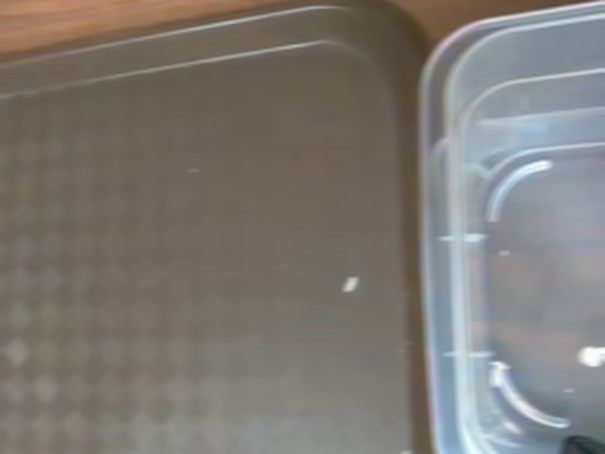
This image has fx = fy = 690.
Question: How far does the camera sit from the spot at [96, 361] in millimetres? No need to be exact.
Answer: 317

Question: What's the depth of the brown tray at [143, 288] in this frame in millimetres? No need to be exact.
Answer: 318

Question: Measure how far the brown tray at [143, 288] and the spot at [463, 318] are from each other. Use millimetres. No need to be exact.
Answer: 172

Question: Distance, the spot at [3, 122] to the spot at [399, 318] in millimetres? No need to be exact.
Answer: 231

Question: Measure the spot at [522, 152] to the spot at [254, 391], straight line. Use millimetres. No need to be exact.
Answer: 146

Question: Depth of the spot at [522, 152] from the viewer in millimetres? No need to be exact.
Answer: 286

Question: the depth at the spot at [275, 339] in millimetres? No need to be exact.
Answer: 299

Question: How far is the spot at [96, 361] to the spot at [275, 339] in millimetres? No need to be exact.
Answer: 88

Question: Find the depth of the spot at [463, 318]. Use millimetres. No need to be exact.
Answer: 193

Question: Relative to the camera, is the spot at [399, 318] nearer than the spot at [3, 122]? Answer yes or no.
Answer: yes

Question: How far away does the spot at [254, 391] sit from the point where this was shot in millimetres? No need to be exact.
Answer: 297

